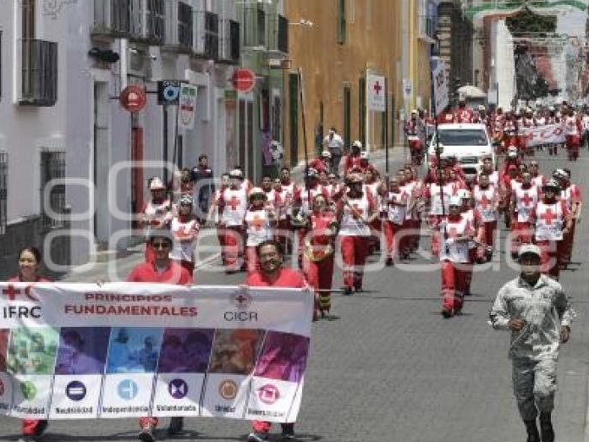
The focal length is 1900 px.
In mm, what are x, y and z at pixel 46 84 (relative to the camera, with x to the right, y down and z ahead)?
(-3826, -2112, 29292)

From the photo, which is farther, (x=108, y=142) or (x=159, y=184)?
(x=108, y=142)

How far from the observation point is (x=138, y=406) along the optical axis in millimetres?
14069

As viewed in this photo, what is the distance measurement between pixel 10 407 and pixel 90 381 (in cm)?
62

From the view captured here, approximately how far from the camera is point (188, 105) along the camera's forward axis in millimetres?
31555

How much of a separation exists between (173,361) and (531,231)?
15.6 metres

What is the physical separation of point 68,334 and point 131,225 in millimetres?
22216

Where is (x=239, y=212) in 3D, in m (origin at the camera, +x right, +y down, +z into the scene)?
(-0.90, -0.13, 31.23)

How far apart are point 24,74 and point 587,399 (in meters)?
13.9

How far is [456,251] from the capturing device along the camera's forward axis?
24.3m

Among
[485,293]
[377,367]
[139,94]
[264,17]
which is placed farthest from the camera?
[264,17]

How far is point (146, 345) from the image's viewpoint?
561 inches

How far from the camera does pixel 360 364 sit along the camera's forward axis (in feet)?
63.1

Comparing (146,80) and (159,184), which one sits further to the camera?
(146,80)

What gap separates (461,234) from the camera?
24420mm

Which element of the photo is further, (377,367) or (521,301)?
(377,367)

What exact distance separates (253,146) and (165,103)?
1683cm

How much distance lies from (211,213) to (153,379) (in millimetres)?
17341

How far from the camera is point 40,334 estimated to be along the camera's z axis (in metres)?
14.2

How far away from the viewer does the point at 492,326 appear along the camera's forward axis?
14040 millimetres

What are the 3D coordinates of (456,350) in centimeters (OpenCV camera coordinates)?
(176, 141, 2060)

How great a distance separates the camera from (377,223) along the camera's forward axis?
110 ft

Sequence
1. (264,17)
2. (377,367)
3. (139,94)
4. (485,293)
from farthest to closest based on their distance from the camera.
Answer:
(264,17), (139,94), (485,293), (377,367)
